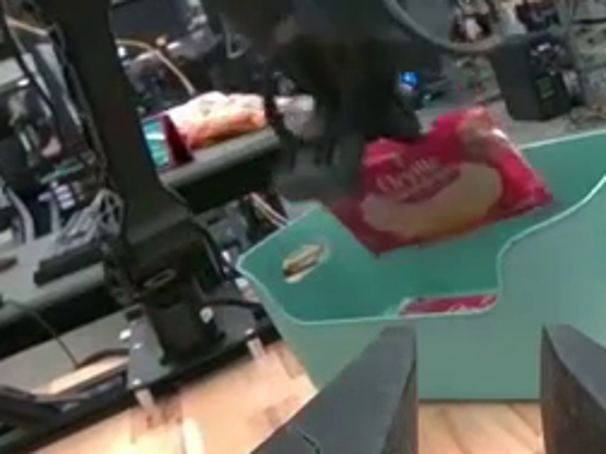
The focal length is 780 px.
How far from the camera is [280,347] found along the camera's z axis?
2.375 ft

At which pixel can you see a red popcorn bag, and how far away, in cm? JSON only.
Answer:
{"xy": [424, 183], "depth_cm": 53.0}

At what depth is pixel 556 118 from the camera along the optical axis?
431.4 centimetres

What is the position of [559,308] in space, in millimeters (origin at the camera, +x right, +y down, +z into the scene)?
(155, 50, 460)

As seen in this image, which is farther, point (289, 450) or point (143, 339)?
point (143, 339)

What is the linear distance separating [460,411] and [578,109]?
13.571 feet

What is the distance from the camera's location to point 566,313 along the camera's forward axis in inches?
18.17

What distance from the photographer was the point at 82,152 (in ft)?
2.284

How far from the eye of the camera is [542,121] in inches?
171.43

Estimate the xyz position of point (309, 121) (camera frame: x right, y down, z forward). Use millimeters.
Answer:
(5, -63, 469)

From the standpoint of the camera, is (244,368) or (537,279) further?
(244,368)

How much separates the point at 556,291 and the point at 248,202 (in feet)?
2.303

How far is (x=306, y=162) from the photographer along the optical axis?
46.0cm

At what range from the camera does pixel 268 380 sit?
66.5 cm

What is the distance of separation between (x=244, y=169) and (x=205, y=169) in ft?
0.161

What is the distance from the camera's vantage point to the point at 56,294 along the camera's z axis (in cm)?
103.8

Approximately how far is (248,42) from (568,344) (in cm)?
37.6

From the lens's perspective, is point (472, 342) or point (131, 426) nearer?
point (472, 342)
